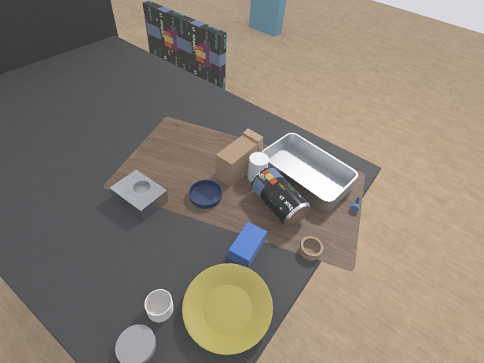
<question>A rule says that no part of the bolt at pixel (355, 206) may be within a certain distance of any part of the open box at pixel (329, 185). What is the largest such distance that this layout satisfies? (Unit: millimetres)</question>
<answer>~24 millimeters</answer>
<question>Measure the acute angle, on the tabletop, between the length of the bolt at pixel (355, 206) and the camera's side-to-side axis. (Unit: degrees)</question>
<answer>~61 deg</answer>
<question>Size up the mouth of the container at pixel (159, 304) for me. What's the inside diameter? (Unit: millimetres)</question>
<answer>~39 millimeters</answer>
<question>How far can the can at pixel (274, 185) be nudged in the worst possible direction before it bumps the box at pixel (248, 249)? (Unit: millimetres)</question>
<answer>~39 millimeters</answer>
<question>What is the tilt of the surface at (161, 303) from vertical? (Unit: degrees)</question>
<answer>~90 deg</answer>
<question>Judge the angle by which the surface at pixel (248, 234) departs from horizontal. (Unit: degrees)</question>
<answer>~0 deg</answer>
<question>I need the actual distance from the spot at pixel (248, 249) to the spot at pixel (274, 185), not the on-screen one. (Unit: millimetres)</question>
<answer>~141 millimeters</answer>
